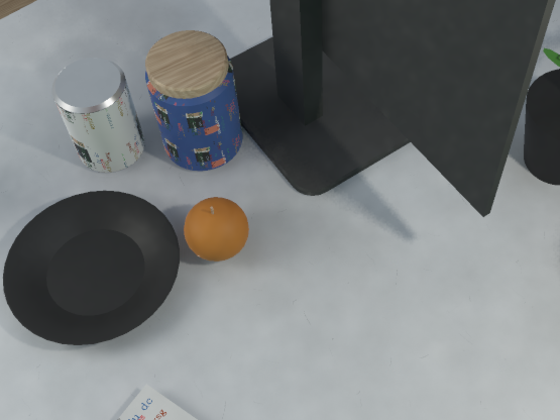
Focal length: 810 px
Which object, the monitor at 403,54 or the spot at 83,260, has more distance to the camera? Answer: spot at 83,260
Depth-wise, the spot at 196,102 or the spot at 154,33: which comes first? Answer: spot at 196,102
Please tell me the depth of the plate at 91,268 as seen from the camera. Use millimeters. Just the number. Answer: 835
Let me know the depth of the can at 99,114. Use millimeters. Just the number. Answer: 818
